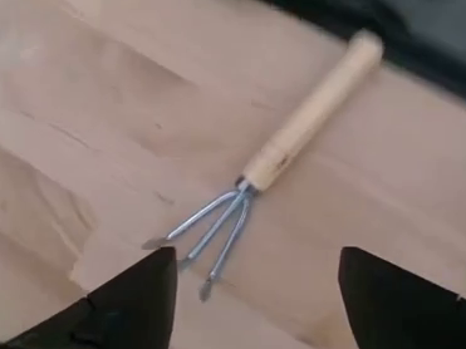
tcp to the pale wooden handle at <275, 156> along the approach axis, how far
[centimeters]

12cm

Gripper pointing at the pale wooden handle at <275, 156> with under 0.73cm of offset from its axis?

no

